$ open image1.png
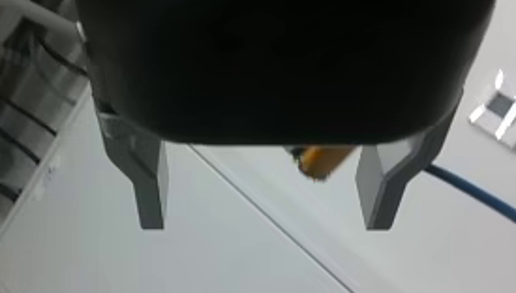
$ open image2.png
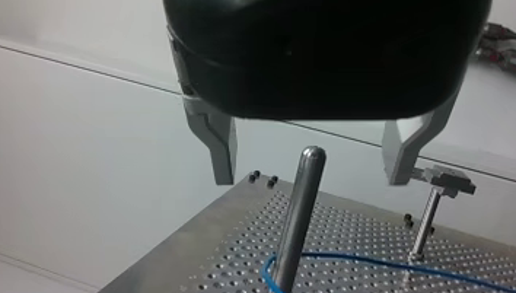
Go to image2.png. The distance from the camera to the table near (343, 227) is 0.56 m.
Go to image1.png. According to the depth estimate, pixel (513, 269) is 1.24 m from the camera.
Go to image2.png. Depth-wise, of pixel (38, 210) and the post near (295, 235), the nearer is the post near (295, 235).
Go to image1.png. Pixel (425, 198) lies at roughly 1.35 m from the camera.
